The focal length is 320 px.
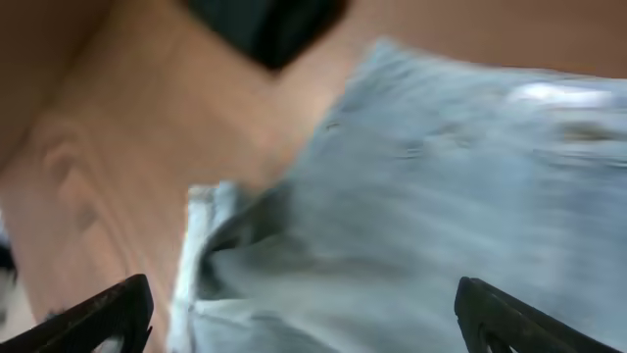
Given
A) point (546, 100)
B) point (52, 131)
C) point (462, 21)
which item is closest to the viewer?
point (546, 100)

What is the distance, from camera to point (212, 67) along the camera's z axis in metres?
0.438

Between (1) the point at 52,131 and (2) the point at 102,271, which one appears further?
(1) the point at 52,131

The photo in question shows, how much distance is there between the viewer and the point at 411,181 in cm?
28.1

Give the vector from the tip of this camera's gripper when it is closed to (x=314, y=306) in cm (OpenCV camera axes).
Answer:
(0.4, 8.3, 19.2)

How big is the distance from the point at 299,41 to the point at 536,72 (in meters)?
0.234

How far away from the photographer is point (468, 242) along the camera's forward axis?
25.0 cm

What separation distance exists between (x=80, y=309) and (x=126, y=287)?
0.043ft

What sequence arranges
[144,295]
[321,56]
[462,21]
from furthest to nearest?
[321,56]
[462,21]
[144,295]

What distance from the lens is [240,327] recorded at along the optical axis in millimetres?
315

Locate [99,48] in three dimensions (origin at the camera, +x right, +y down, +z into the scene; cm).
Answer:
(-39.7, -23.8, 59.2)

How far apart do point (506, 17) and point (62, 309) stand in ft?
2.108

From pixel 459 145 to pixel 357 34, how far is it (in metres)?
0.168

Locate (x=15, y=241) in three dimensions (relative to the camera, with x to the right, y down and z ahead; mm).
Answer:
(-508, 114, 542)

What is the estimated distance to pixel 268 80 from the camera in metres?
0.386

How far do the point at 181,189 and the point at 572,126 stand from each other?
40.1 centimetres

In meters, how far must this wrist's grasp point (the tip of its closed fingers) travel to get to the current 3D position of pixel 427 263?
0.193

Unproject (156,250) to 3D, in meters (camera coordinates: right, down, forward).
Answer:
(-0.191, 0.093, 0.392)

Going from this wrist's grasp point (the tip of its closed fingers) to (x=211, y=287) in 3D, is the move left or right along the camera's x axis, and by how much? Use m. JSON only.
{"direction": "left", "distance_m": 0.088}

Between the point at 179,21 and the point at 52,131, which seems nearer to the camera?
the point at 179,21

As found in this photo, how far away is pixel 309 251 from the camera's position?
0.306 m

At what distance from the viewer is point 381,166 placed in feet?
0.975

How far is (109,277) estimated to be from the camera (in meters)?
0.417

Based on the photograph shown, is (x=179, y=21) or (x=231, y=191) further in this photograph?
(x=179, y=21)

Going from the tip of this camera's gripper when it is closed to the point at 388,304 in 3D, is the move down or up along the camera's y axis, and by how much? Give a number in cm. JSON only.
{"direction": "down", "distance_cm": 7.2}

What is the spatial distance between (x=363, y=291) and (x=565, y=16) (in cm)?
28.8

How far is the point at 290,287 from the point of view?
297mm
